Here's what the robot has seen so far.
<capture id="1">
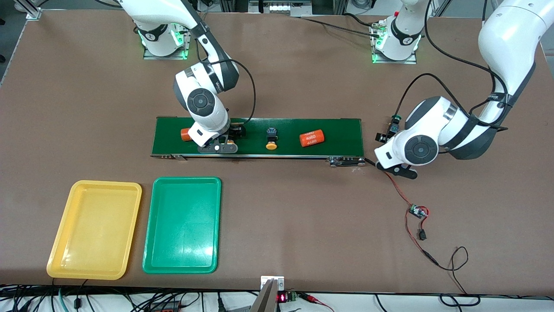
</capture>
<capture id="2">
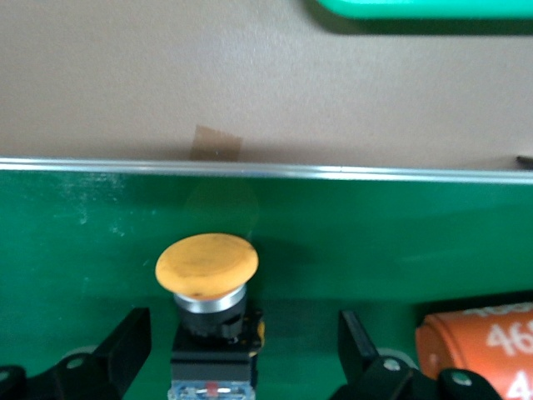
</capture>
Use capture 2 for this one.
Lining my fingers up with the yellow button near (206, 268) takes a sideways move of 0.015 metres to the left.
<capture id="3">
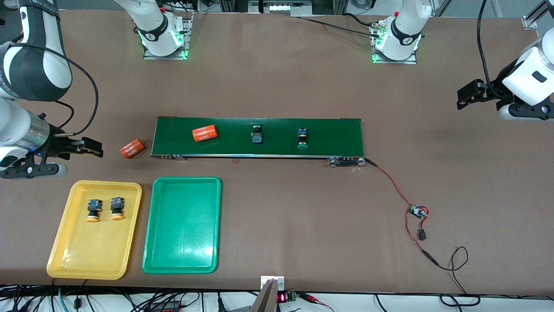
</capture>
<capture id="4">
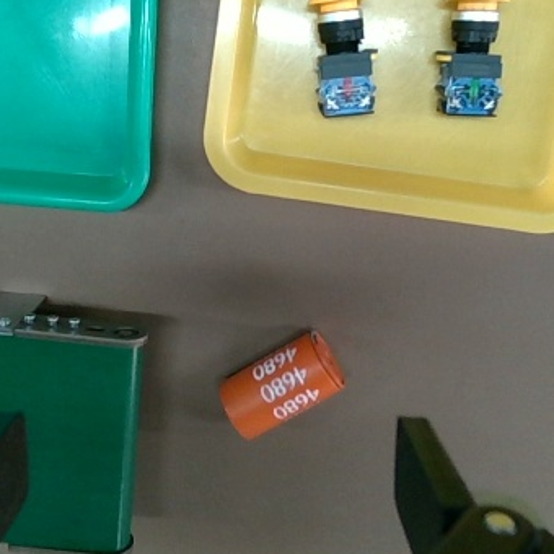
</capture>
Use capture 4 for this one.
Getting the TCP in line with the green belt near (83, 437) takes 0.101 metres to the left and 0.121 metres down.
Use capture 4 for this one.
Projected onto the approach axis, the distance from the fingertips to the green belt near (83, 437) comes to 0.235 metres.
